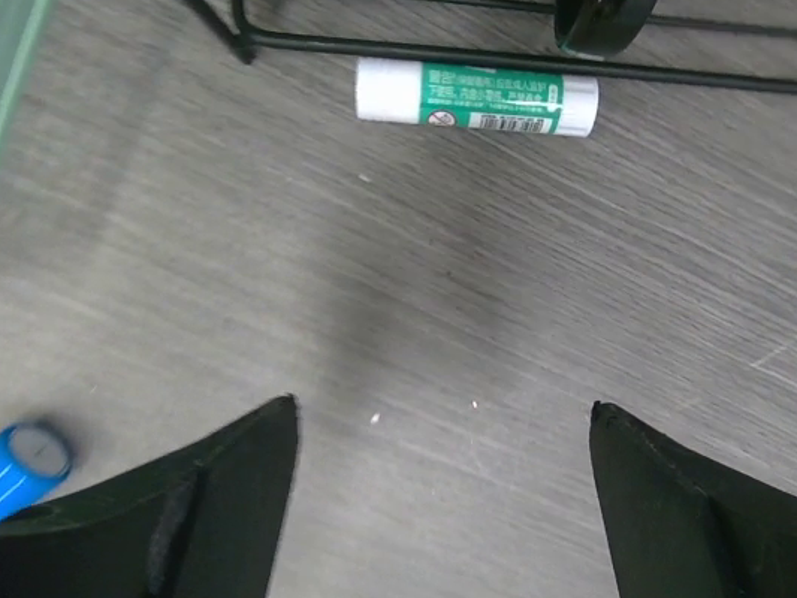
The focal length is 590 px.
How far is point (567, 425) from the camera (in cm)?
23.6
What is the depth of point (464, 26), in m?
0.203
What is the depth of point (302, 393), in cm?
22.6
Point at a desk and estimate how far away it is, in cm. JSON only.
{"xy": [450, 287], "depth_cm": 22.2}
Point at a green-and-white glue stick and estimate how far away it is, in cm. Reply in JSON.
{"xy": [476, 97], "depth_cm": 19.1}
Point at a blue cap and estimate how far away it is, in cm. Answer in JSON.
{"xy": [17, 465], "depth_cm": 20.0}
